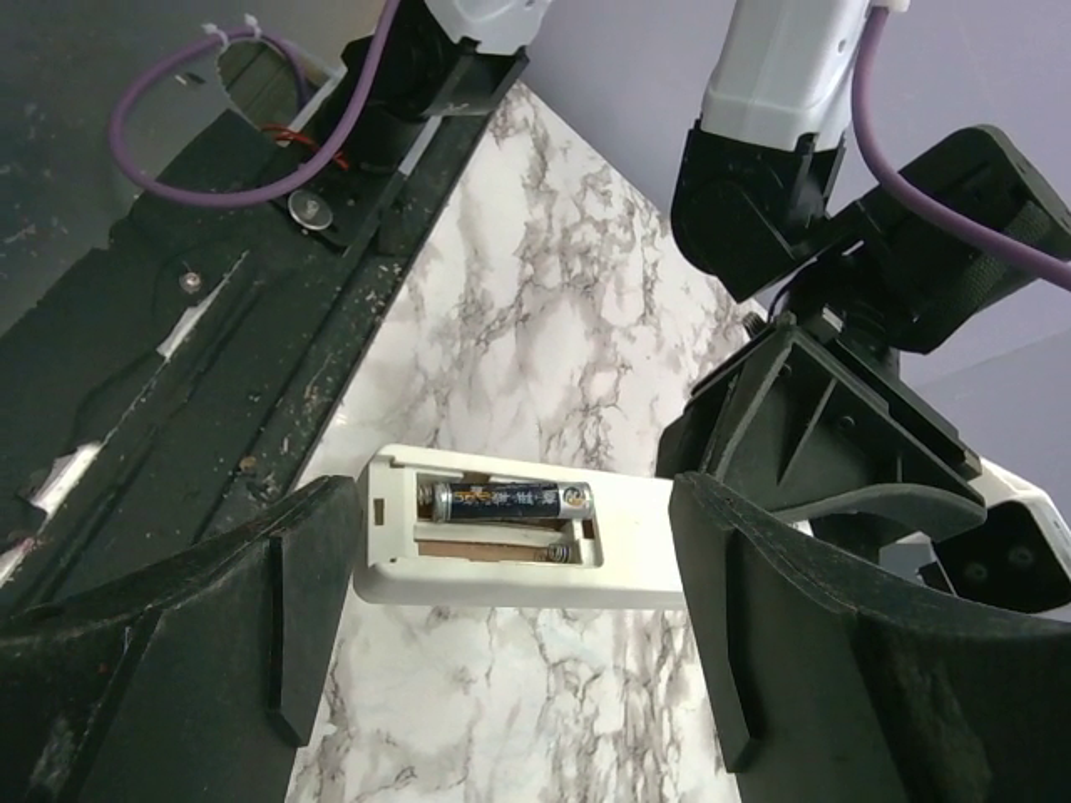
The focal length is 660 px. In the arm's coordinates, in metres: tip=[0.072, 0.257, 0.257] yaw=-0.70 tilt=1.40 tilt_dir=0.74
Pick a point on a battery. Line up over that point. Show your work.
Battery: pixel (456, 501)
Spot straight below the gripper: (465, 514)
Gap right in the picture ≈ -0.003 m
Gap up in the picture ≈ 0.003 m
Picture right, in the arm's axes = (cos(yaw), sin(yaw)) = (cos(-0.70), sin(-0.70)) = (0.765, -0.644)
Picture up, in the arm's axes = (-sin(yaw), cos(yaw)) = (0.644, 0.765)
Move = gap right · picture right + gap up · picture up = -0.003 · (0.765, -0.644) + 0.003 · (0.644, 0.765) = (0.000, 0.004) m
Target = tip + move = (0.072, 0.257) + (0.000, 0.004) = (0.072, 0.261) m
Length of the move = √(0.000² + 0.004²) = 0.004 m
Already lined up (within 0.02 m)? 0.004 < 0.02, so yes
